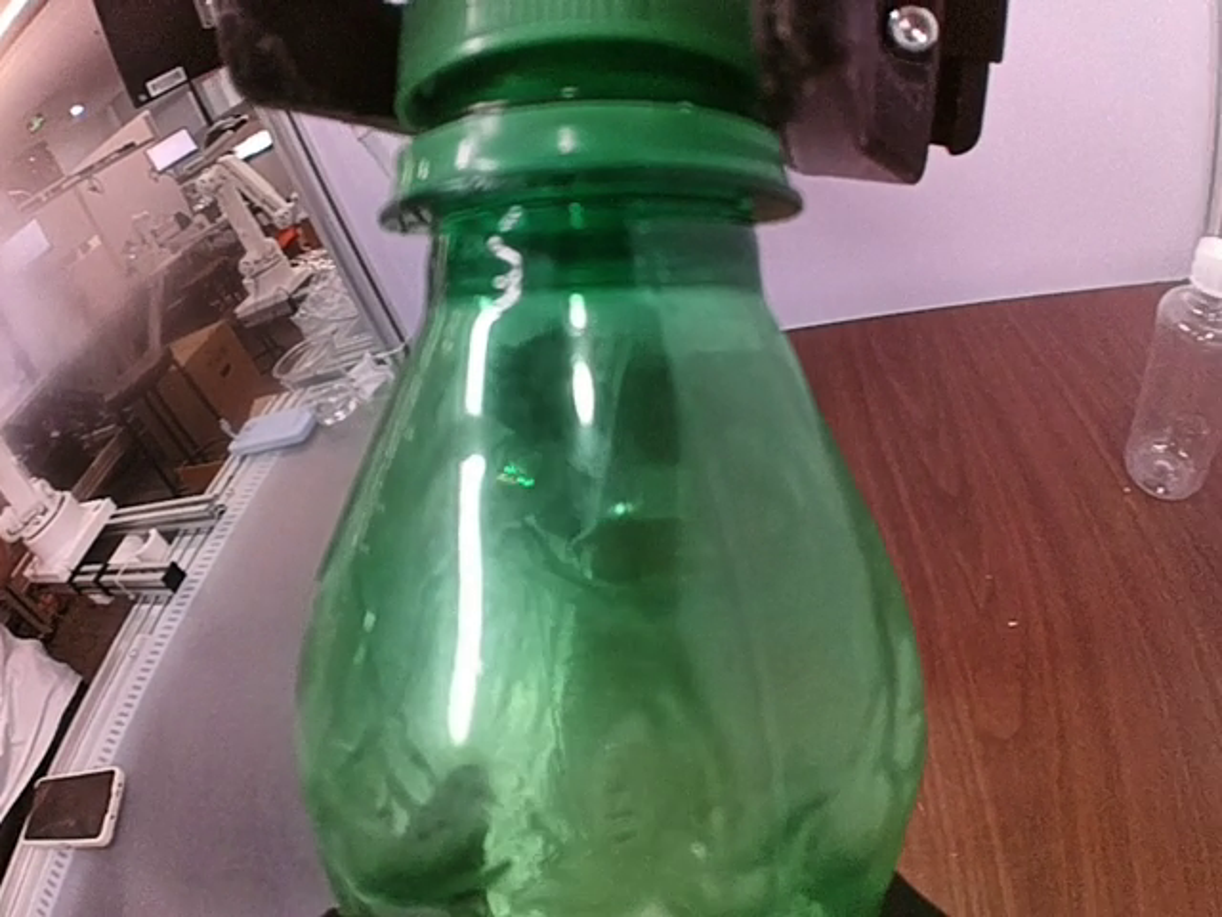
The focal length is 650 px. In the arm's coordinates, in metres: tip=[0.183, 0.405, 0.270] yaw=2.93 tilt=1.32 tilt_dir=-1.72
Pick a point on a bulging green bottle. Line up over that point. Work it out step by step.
Bulging green bottle: pixel (613, 669)
Going straight down, the gripper lands at: (630, 801)
Gap right in the image ≈ 0.014 m (measured parallel to the ground, though from here the point appears left of the landing spot)
Gap up in the image ≈ -0.010 m (measured parallel to the ground, though from here the point appears above the landing spot)
Image right, in the arm's axes = (cos(yaw), sin(yaw)) = (cos(2.93), sin(2.93)) = (-0.978, 0.210)
Image up, in the arm's axes = (-sin(yaw), cos(yaw)) = (-0.210, -0.978)
Move = gap right × image right + gap up × image up = 0.014 × (-0.978, 0.210) + (-0.010) × (-0.210, -0.978) = (-0.012, 0.013) m
Goal = tip + move = (0.183, 0.405) + (-0.012, 0.013) = (0.171, 0.418) m
Distance to move = √((-0.012)² + 0.013²) = 0.018 m
Already lined up (within 0.02 m)? 0.018 < 0.02, so yes
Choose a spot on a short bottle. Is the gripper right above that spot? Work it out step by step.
Short bottle: pixel (1177, 425)
Going straight down, the gripper lands at: (630, 801)
Gap right in the image ≈ 0.328 m
Gap up in the image ≈ 0.218 m
Image right, in the arm's axes = (cos(yaw), sin(yaw)) = (cos(2.93), sin(2.93)) = (-0.978, 0.210)
Image up, in the arm's axes = (-sin(yaw), cos(yaw)) = (-0.210, -0.978)
Move = gap right × image right + gap up × image up = 0.328 × (-0.978, 0.210) + 0.218 × (-0.210, -0.978) = (-0.367, -0.144) m
Goal = tip + move = (0.183, 0.405) + (-0.367, -0.144) = (-0.184, 0.261) m
Distance to move = √((-0.367)² + (-0.144)²) = 0.394 m
Lined up (within 0.02 m)? 0.394 ≥ 0.02, so no
